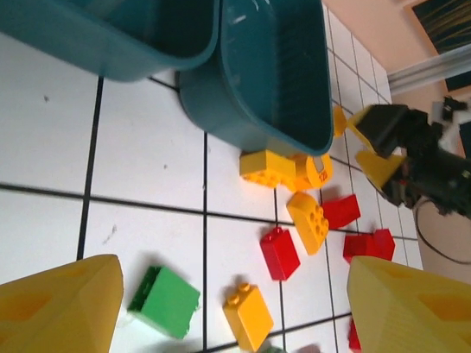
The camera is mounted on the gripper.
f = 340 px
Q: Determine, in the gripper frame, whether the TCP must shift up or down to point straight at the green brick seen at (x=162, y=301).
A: down
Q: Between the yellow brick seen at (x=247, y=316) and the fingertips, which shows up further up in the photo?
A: the fingertips
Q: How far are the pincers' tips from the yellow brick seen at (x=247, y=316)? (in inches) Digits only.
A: 7.7
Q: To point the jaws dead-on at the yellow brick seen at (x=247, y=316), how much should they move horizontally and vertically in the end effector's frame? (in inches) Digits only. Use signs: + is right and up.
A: 0.5, -6.4
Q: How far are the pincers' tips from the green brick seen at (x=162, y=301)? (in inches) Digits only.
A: 5.6
